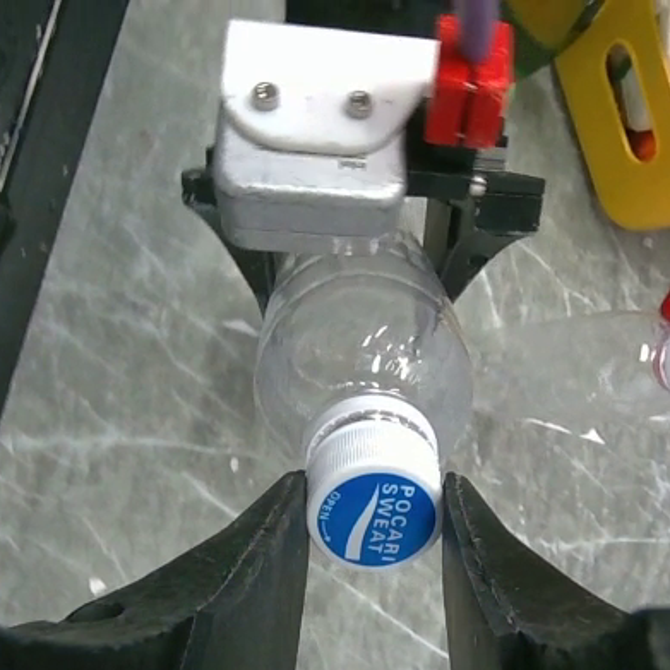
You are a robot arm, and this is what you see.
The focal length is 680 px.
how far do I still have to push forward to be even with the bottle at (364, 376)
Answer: 0.039 metres.
